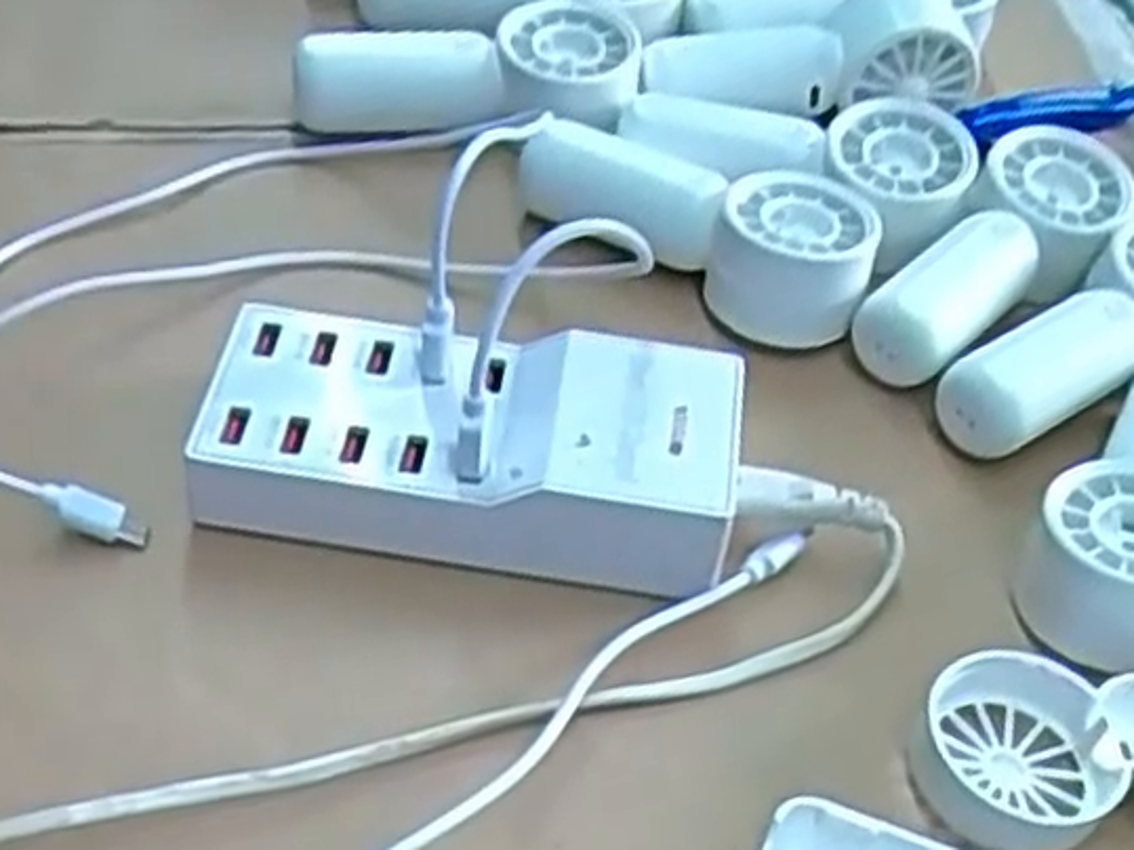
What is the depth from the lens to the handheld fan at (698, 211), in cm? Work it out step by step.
Edges: (520, 202), (869, 279)
Physical size across the view: about 10.8 cm
Size in the image = sqrt((869 - 520)^2 + (279 - 202)^2) = 357 px
Focal length: about 1480 px
Depth = focal length * physical size / size in the image = 1480 * 10.8 / 357 = 44.8 cm
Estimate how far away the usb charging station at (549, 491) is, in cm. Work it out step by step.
Edges: (200, 403), (736, 484)
Physical size across the view: about 13.8 cm
Size in the image = sqrt((736 - 200)^2 + (484 - 403)^2) = 542 px
Depth = focal length * physical size / size in the image = 1480 * 13.8 / 542 = 37.7 cm
